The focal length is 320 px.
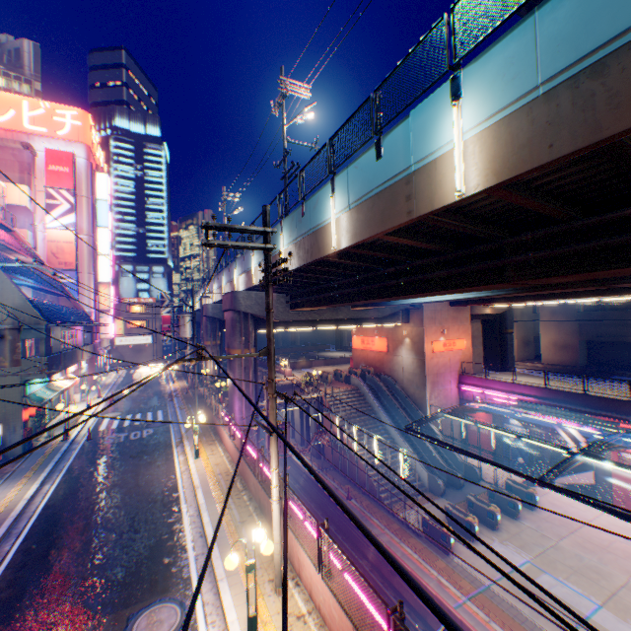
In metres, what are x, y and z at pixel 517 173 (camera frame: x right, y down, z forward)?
(3.47, -2.46, 5.44)

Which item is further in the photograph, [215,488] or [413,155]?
[215,488]

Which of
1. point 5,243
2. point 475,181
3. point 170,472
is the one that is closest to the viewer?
point 475,181

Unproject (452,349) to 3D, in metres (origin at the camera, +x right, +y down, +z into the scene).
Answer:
(13.35, 3.33, 30.84)

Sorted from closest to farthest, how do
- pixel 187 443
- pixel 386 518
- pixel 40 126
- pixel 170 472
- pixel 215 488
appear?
pixel 215 488
pixel 170 472
pixel 187 443
pixel 386 518
pixel 40 126

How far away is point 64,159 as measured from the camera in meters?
35.7

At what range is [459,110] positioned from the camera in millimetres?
6344

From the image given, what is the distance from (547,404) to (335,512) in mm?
17367

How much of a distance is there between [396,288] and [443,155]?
6907 mm

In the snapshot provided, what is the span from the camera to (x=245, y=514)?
11.5m

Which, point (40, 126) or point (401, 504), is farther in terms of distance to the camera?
point (40, 126)

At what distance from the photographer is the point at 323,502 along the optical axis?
2423 cm

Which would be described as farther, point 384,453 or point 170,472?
point 384,453

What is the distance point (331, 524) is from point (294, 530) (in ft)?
52.4

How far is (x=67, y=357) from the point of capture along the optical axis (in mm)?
22406

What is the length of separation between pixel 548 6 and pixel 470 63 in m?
1.36

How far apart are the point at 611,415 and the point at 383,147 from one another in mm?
23817

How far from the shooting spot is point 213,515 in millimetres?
11508

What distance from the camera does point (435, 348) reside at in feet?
97.9

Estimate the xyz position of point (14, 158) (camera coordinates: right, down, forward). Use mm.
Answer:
(-32847, -17149, 34406)

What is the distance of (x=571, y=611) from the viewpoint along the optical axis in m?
2.54

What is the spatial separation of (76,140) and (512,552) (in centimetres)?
5466

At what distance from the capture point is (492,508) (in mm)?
19000
